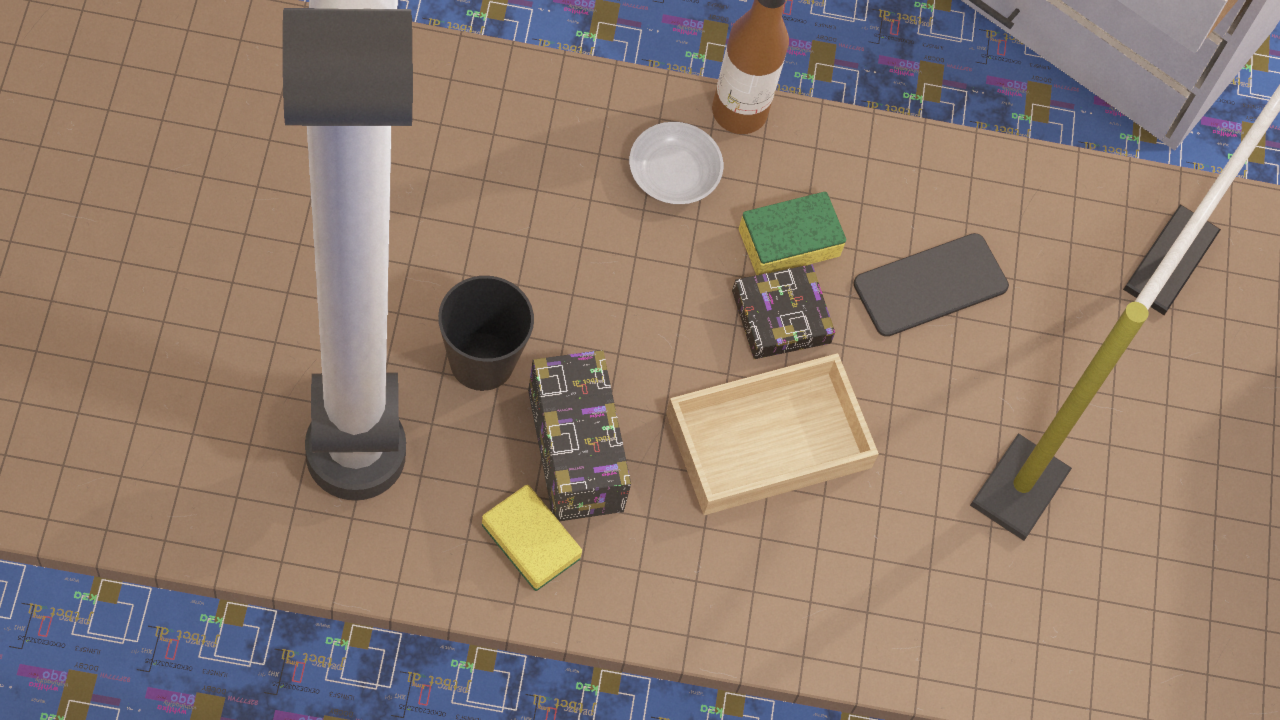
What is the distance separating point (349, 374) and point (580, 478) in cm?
30.9

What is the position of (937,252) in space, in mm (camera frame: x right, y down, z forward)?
(307, -111, 2415)

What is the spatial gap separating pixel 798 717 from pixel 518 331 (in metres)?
1.022

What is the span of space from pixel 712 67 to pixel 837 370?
129.7 centimetres

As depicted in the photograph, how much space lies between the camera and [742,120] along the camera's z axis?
2.436 meters

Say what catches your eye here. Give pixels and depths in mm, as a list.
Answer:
- box (783, 311): 2347 mm
- tray (771, 433): 2314 mm

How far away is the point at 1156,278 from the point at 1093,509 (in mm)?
372

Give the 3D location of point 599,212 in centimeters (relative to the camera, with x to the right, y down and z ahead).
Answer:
(-4.2, -15.1, 240.4)

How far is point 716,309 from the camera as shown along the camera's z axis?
2.370m

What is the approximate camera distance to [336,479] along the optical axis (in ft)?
7.259

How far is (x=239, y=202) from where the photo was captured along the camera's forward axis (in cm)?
236.6

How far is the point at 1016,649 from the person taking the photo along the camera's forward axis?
224.8 cm

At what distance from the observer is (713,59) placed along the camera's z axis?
3537mm

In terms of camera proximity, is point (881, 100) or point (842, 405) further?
point (881, 100)

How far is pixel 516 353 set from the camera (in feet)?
7.295

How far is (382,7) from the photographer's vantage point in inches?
58.45

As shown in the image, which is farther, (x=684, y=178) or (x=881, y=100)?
(x=881, y=100)
